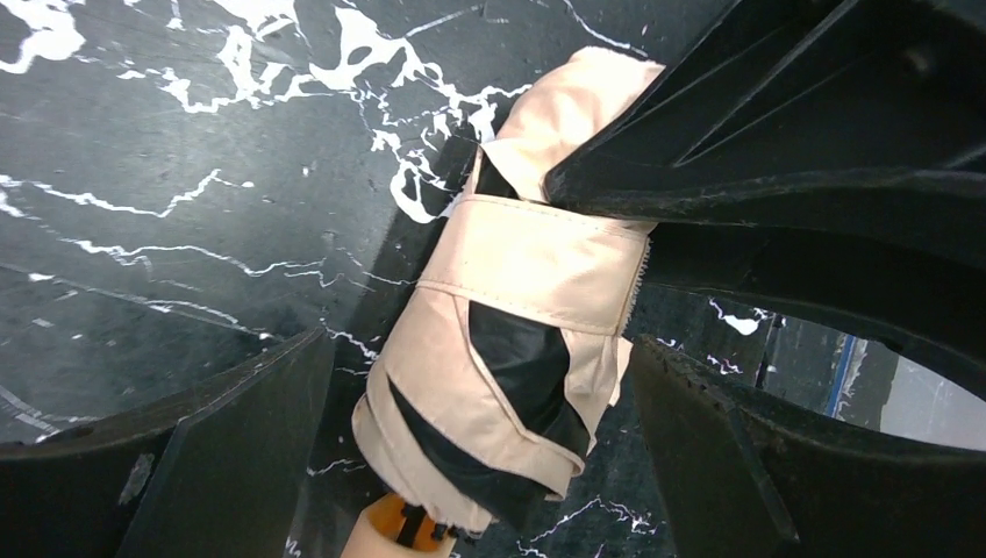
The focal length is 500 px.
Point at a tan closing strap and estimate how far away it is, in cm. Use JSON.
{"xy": [528, 258], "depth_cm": 13.4}
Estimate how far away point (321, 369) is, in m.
0.144
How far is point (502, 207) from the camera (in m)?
0.140
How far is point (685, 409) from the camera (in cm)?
10.8
